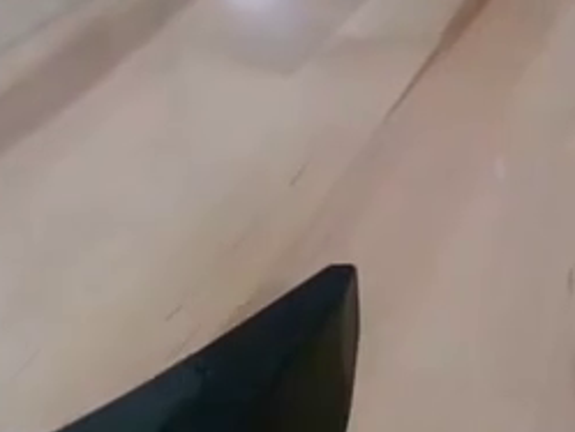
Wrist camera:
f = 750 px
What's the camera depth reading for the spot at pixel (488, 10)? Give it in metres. 0.358 metres
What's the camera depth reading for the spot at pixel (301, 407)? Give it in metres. 0.083 metres
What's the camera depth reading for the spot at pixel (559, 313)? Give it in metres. 0.217 metres
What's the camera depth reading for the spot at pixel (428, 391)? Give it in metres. 0.202 metres
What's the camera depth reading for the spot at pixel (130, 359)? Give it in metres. 0.219 metres
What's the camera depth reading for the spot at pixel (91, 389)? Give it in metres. 0.213 metres
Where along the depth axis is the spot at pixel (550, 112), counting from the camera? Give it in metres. 0.293 metres
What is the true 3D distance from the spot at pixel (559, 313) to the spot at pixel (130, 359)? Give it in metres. 0.123 metres
